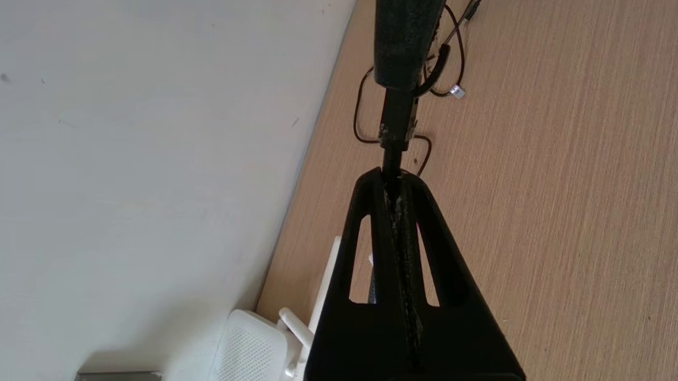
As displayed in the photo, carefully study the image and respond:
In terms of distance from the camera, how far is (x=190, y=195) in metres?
0.467

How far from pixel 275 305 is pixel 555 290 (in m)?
0.331

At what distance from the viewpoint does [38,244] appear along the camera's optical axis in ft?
1.224

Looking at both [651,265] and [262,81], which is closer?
[651,265]

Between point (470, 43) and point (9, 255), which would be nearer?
point (9, 255)

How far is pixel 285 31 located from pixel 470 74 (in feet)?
0.815

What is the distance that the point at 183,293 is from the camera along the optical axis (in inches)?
18.49

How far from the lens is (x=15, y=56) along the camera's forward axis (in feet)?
1.165

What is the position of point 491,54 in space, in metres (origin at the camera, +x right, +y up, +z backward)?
(0.163, 0.145, -0.430)

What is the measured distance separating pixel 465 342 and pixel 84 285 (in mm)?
429

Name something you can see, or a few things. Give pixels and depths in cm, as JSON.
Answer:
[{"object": "flat white router", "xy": [248, 356], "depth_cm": 46.3}]

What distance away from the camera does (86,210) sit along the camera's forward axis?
39.7cm

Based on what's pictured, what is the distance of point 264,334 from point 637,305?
1.179 ft

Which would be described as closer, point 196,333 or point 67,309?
point 67,309

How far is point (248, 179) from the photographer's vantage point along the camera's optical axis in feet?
1.696

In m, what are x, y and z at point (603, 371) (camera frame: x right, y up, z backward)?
(0.190, -0.130, -0.279)

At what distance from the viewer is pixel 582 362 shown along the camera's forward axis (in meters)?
0.289

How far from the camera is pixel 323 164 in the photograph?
0.545 metres
